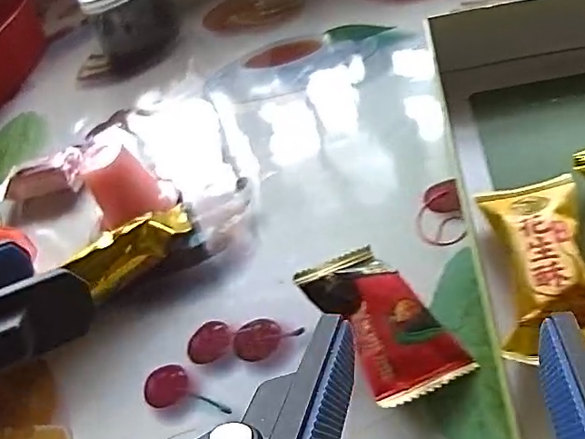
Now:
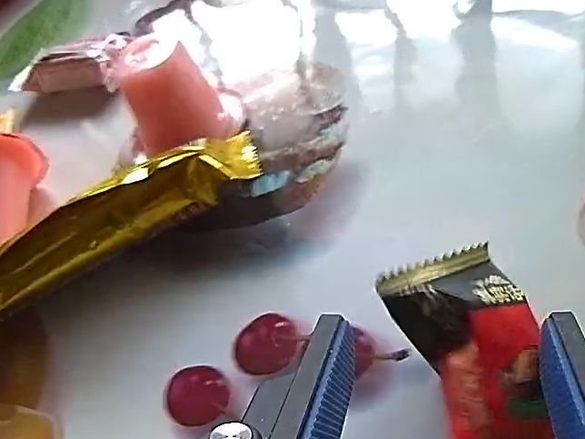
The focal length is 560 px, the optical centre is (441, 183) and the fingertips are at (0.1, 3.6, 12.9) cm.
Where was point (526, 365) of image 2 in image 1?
[402, 310]
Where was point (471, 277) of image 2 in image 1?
[360, 266]
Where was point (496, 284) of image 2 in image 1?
[376, 266]
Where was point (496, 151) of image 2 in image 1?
[360, 186]
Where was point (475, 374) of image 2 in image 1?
[368, 320]
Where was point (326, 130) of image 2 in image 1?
[236, 194]
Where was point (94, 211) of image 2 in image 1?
[80, 270]
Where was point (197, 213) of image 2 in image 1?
[153, 264]
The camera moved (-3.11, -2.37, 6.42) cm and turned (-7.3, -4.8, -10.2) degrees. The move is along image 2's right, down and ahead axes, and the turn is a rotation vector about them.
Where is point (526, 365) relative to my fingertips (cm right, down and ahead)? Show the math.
In image 1: (402, 310)
Lens distortion: small
With the camera's turn undone = (402, 310) rotated by (7.3, 4.8, 10.2) degrees = (434, 232)
Shift in y = 232 - 365 = -133 px
Pixels from centre = 232 - 183 = 49 px
Depth = (focal length * move down - pixels from centre * move ahead) / shift = (560 * (-2.37) - 49 * 6.42) / (-133) = (-1327.2 - 314.58) / (-133) = -1641.78 / (-133) = 12.3 cm
Right of the camera: about 2.0 cm
Down from the camera: about 4.2 cm
Offset = (right, down, depth) - fingertips = (2.0, 4.2, 12.3) - (0.1, 3.6, 12.9) = (1.9, 0.6, -0.6) cm
Between the fingers? yes
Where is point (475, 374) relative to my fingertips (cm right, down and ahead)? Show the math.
In image 1: (368, 320)
Lens distortion: small
With the camera's turn undone = (368, 320) rotated by (7.3, 4.8, 10.2) degrees = (400, 235)
Shift in y = 235 - 374 = -139 px
Pixels from centre = 235 - 183 = 52 px
Depth = (focal length * move down - pixels from centre * move ahead) / shift = (560 * (-2.37) - 52 * 6.42) / (-139) = (-1327.2 - 333.84) / (-139) = -1661.04 / (-139) = 11.9 cm
Right of the camera: about 0.8 cm
Down from the camera: about 4.2 cm
Offset = (right, down, depth) - fingertips = (0.8, 4.2, 11.9) - (0.1, 3.6, 12.9) = (0.7, 0.6, -1.0) cm
Between the fingers? yes
